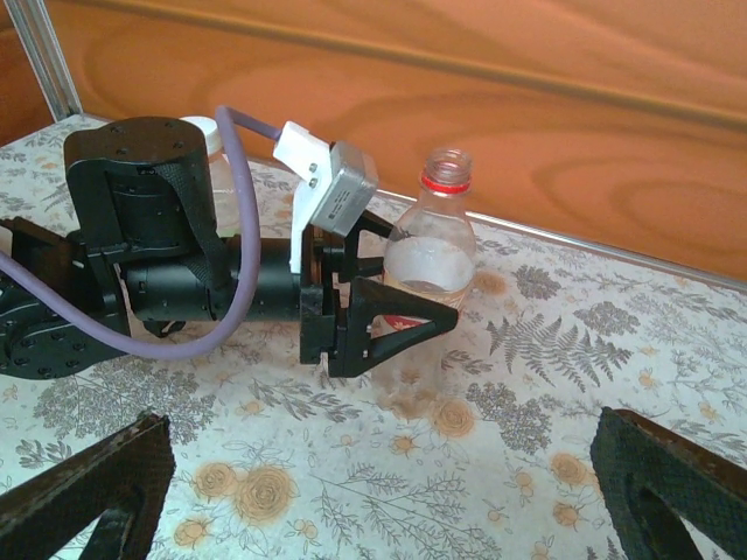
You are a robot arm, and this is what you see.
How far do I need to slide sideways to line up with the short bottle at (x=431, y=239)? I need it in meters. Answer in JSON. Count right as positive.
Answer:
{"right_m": 0.033}
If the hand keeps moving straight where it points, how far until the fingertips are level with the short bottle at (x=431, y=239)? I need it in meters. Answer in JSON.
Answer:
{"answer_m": 0.202}
